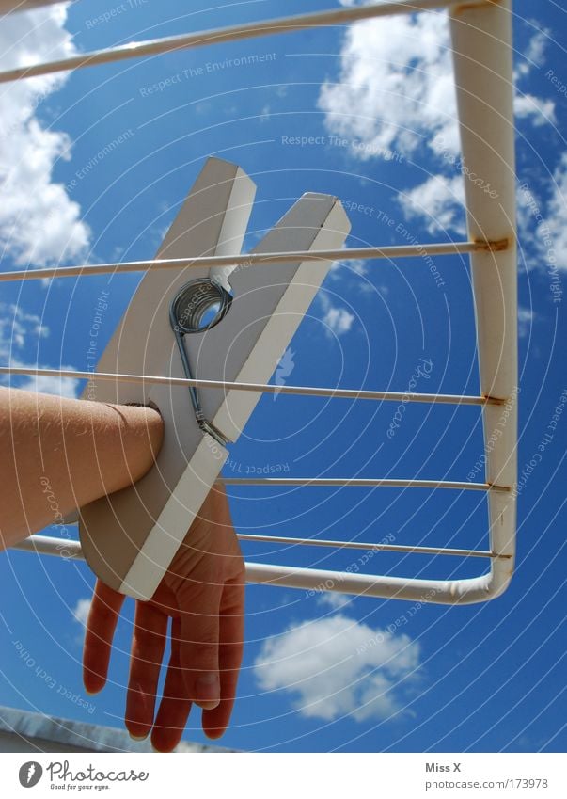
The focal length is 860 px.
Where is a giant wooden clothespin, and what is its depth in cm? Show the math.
Location: (207, 354)
Edges: (113, 587), (252, 184)
Size in pixels = sqrt((252 - 113)^2 + (587 - 184)^2) = 426 px
True size ≈ 27.0 cm
Depth = focal length * true size / size in pixels = 860 * 27.0 / 426 = 54.5 cm
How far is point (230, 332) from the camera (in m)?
0.54
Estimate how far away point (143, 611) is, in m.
0.56
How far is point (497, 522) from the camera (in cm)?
51.1
